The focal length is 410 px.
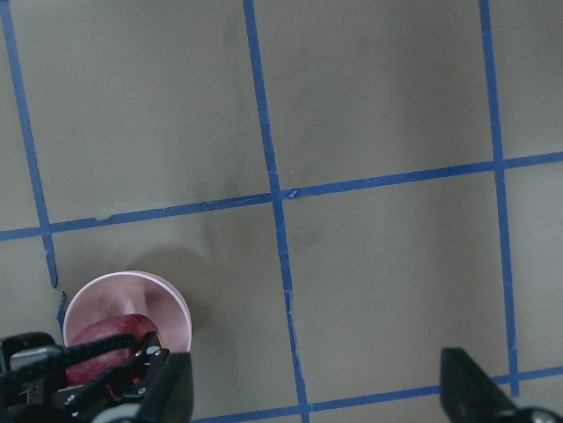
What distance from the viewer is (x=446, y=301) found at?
0.446 meters

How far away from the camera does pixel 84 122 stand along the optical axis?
41.7cm

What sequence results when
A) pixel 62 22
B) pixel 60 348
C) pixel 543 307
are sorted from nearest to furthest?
pixel 60 348 < pixel 62 22 < pixel 543 307

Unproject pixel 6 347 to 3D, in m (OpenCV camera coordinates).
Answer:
(-0.195, 0.095, 0.287)

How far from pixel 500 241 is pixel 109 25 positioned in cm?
46.3

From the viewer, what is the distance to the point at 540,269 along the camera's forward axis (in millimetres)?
445

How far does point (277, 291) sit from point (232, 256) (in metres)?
0.062

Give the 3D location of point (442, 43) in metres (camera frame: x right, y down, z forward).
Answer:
(0.163, -0.172, 0.416)

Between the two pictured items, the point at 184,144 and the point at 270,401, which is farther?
the point at 270,401

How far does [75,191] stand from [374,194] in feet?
1.027

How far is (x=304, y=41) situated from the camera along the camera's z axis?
413 millimetres

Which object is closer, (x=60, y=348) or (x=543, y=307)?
(x=60, y=348)

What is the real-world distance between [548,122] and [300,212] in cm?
27.7

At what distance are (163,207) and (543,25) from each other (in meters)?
0.434

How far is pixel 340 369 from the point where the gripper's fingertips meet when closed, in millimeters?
319

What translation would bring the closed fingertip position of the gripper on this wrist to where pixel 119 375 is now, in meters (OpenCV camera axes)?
(-0.128, 0.057, 0.128)

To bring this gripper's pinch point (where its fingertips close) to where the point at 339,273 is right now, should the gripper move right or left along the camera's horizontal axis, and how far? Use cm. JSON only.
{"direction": "right", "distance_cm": 5.0}

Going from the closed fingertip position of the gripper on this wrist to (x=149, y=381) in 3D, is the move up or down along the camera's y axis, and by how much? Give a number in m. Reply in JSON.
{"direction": "down", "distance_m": 0.059}

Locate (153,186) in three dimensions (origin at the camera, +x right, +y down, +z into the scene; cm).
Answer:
(-13.5, -2.8, 42.6)

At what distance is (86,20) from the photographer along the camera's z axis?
1.332 ft

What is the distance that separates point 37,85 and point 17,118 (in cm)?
4.0

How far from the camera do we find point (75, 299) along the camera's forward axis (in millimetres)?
383

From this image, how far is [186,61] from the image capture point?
0.413m

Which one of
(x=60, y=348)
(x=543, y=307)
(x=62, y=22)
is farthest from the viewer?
(x=543, y=307)

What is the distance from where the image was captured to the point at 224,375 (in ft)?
1.482

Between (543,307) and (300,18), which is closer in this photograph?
(300,18)

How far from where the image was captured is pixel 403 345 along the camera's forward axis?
451mm
